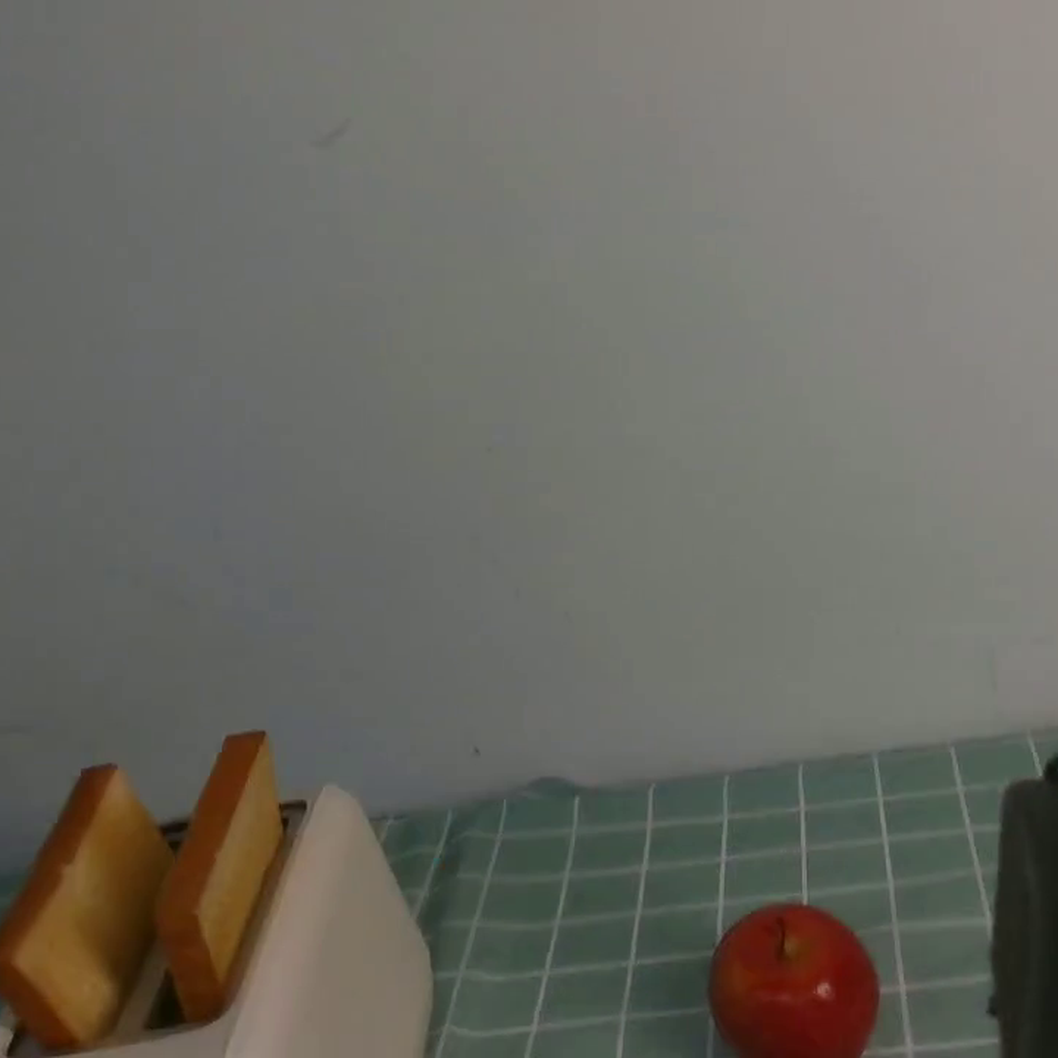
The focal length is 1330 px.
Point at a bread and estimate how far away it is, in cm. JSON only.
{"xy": [229, 847], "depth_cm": 54.9}
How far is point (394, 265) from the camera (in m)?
0.676
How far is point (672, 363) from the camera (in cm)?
69.5
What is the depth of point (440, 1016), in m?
0.713
